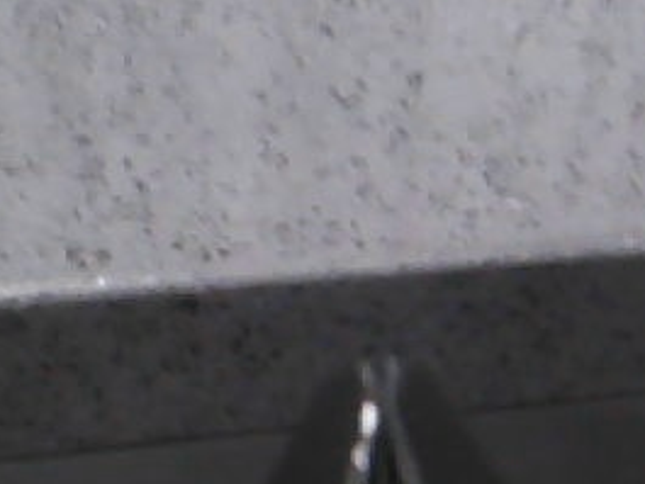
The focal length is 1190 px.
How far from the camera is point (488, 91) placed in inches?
9.36

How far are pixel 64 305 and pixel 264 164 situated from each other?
1.80 inches

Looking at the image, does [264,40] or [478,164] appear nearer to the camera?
[478,164]

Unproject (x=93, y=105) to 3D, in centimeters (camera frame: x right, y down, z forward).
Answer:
(-4.4, -2.7, 23.3)

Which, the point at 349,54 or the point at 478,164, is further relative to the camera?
the point at 349,54

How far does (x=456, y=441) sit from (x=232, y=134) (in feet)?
0.44

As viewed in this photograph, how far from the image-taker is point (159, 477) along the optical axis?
227 millimetres

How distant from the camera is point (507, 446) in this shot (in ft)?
0.76

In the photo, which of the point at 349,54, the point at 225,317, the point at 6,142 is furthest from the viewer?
the point at 349,54

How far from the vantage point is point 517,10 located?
0.26 m

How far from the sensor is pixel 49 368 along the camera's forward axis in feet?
0.67

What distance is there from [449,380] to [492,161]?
0.04 meters

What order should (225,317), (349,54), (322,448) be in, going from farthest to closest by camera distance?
(349,54) → (225,317) → (322,448)

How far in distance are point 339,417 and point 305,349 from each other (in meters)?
0.11

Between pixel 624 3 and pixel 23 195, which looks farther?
pixel 624 3

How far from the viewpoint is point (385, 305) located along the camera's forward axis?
20.5cm

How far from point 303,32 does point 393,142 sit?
43mm

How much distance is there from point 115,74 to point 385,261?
0.07 metres

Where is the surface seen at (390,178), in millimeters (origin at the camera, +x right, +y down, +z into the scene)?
(12, -11, 216)

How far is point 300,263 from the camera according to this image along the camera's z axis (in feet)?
0.66

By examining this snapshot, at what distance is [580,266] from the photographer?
0.20 m

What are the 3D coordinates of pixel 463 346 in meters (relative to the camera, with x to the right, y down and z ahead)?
(0.025, 0.019, 0.214)

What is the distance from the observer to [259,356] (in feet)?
0.69
